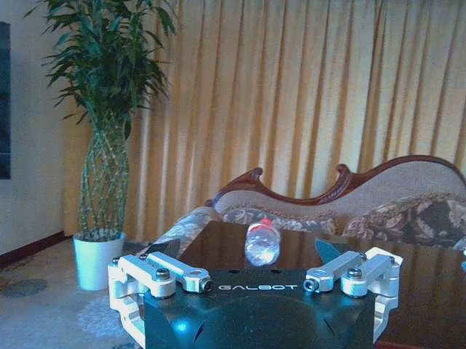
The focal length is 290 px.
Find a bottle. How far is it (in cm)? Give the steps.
Position in the image: (263, 236)
Endpoints: (245, 242), (279, 242)
Span in the image = 279 - 245 = 34 px
Real span ≈ 6.5 cm
Depth = focal length × real span / span in the image = 290 × 6.5 / 34 = 55.4 cm
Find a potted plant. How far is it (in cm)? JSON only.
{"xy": [104, 59], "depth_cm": 173.8}
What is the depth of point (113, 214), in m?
2.02
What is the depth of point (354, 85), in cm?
234.4
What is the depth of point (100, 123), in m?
1.87
